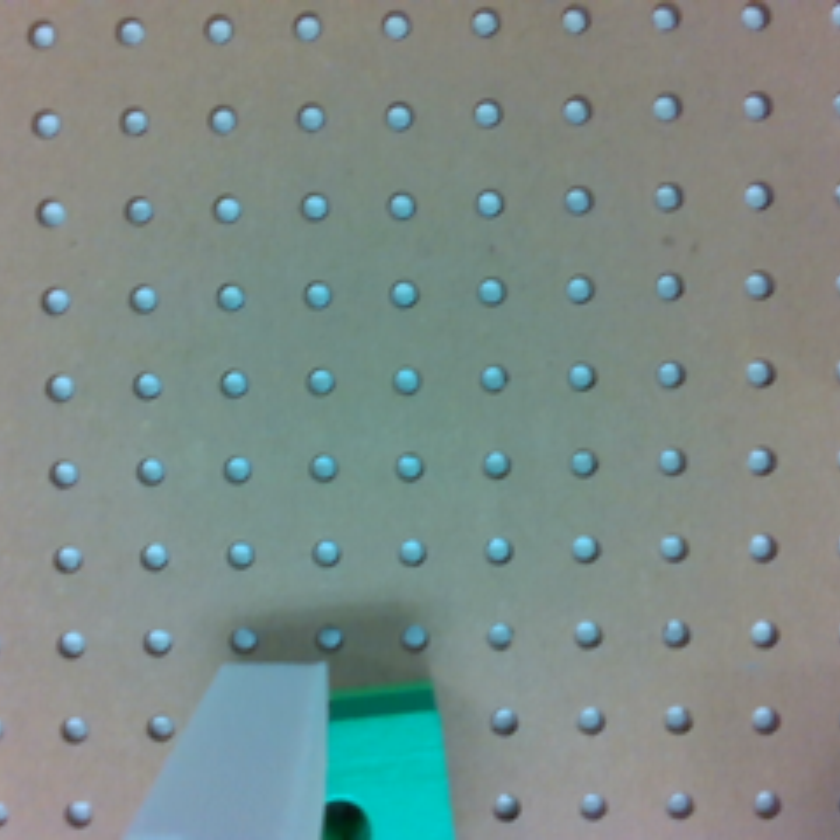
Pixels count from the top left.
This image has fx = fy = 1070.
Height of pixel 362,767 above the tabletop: 3.0 cm
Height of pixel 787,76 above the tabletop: 0.0 cm
